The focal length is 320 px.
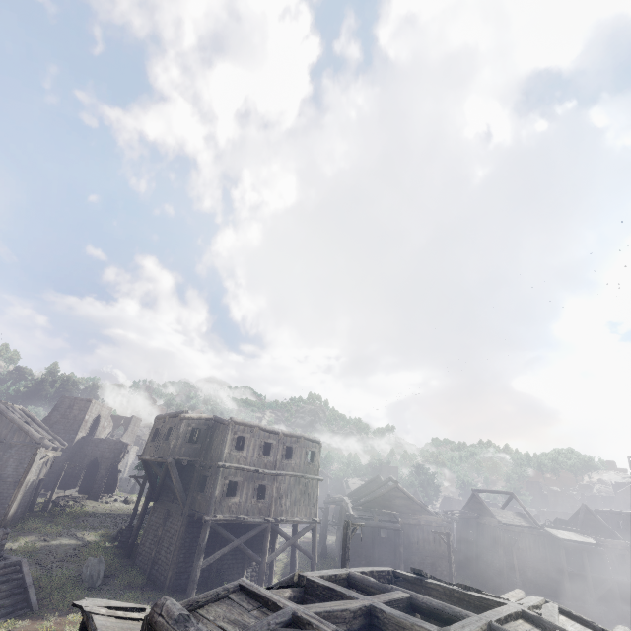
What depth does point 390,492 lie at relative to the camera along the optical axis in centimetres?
3173

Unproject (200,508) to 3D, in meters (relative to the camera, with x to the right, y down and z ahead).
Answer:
(-7.04, 11.81, 19.33)

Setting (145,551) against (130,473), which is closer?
(145,551)

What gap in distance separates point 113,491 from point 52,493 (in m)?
11.7

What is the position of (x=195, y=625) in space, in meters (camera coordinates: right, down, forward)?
(-2.35, 6.09, 6.20)

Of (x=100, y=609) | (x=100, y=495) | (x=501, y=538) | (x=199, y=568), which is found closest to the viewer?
(x=100, y=609)

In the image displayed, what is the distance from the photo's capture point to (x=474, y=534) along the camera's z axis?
38.5 m

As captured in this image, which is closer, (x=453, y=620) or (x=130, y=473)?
(x=453, y=620)

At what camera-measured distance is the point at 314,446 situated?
26109mm

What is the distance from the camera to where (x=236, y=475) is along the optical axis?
810 inches

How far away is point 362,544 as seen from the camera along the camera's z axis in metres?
29.7

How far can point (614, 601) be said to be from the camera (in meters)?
30.9

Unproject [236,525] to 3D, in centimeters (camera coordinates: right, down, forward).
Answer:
(-549, 1450, 2183)

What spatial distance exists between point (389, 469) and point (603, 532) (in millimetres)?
45754

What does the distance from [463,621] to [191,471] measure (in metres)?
18.5

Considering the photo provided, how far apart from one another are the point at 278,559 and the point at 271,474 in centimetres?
1522

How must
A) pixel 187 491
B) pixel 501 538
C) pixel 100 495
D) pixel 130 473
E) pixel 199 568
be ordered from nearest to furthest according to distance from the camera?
pixel 199 568, pixel 187 491, pixel 501 538, pixel 100 495, pixel 130 473

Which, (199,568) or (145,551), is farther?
(145,551)

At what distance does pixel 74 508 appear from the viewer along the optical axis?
110 ft

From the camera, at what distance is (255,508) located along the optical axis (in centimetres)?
2089

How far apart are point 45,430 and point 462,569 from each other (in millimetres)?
49221

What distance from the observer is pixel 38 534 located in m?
24.5

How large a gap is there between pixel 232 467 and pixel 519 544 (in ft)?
113
